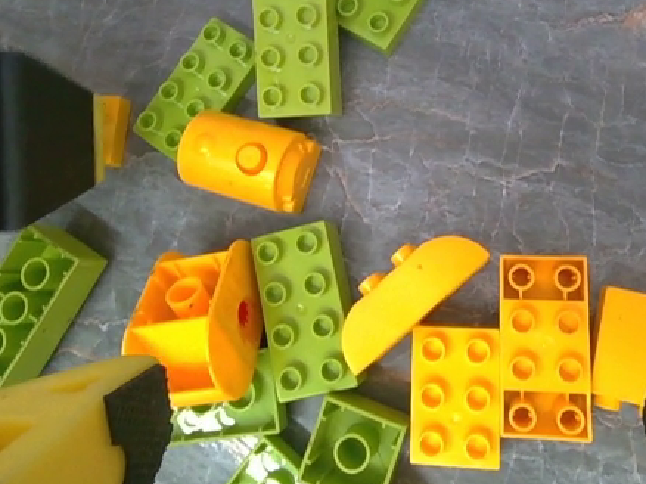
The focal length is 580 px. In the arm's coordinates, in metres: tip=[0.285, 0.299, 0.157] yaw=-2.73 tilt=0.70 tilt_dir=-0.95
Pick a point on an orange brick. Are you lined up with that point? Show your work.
Orange brick: at (455, 360)
Going straight down, the gripper lands at: (462, 335)
Error right in the image ≈ -0.004 m
Error up in the image ≈ -0.008 m
Image right, in the arm's axes = (cos(yaw), sin(yaw)) = (cos(-2.73), sin(-2.73)) = (-0.916, -0.400)
Image up, in the arm's axes = (-sin(yaw), cos(yaw)) = (0.400, -0.916)
Move = error right · image right + error up · image up = -0.004 · (-0.916, -0.400) + (-0.008) · (0.400, -0.916) = (0.000, 0.009) m
New position = tip + move = (0.285, 0.299) + (0.000, 0.009) = (0.285, 0.308) m
Length of the move = √(0.000² + 0.009²) = 0.009 m
Lined up (within 0.02 m)? 0.009 < 0.02, so yes
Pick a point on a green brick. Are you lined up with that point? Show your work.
Green brick: at (6, 340)
Going straight down, the gripper lands at: (462, 335)
Error right in the image ≈ -0.186 m
Error up in the image ≈ -0.004 m
Image right, in the arm's axes = (cos(yaw), sin(yaw)) = (cos(-2.73), sin(-2.73)) = (-0.916, -0.400)
Image up, in the arm's axes = (-sin(yaw), cos(yaw)) = (0.400, -0.916)
Move = error right · image right + error up · image up = -0.186 · (-0.916, -0.400) + (-0.004) · (0.400, -0.916) = (0.169, 0.078) m
New position = tip + move = (0.285, 0.299) + (0.169, 0.078) = (0.454, 0.377) m
Length of the move = √(0.169² + 0.078²) = 0.186 m
Lined up (within 0.02 m)? 0.186 ≥ 0.02, so no
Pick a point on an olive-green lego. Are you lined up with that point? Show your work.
Olive-green lego: at (376, 3)
Going straight down, the gripper lands at: (462, 335)
Error right in the image ≈ -0.035 m
Error up in the image ≈ 0.140 m
Image right, in the arm's axes = (cos(yaw), sin(yaw)) = (cos(-2.73), sin(-2.73)) = (-0.916, -0.400)
Image up, in the arm's axes = (-sin(yaw), cos(yaw)) = (0.400, -0.916)
Move = error right · image right + error up · image up = -0.035 · (-0.916, -0.400) + 0.140 · (0.400, -0.916) = (0.088, -0.114) m
New position = tip + move = (0.285, 0.299) + (0.088, -0.114) = (0.373, 0.185) m
Length of the move = √(0.088² + (-0.114)²) = 0.144 m
Lined up (within 0.02 m)? 0.144 ≥ 0.02, so no
